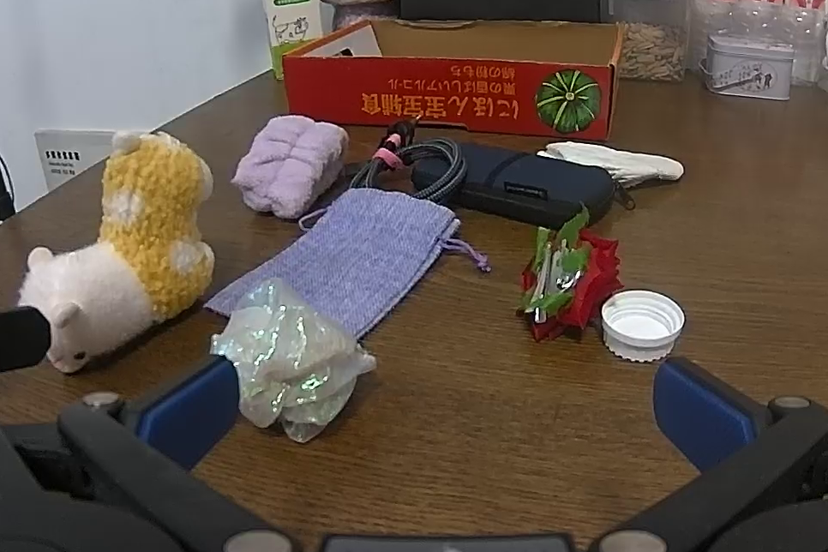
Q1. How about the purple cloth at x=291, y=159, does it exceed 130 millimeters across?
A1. No.

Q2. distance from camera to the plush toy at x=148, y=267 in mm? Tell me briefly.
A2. Looks like 307 millimeters.

